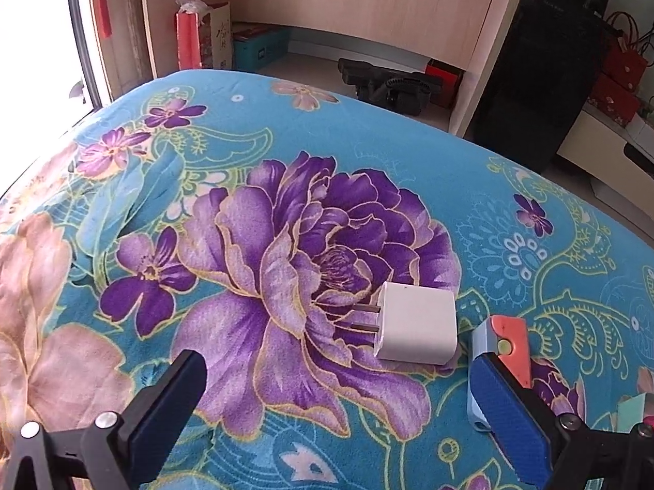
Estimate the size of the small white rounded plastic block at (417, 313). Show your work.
Actual span ~ 4.3 cm
Edges: (413, 362), (420, 286)
Span in the image = sqrt((420 - 413)**2 + (362 - 286)**2) = 76 px
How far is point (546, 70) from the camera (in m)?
0.77
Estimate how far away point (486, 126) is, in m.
1.04
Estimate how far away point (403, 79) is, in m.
0.84
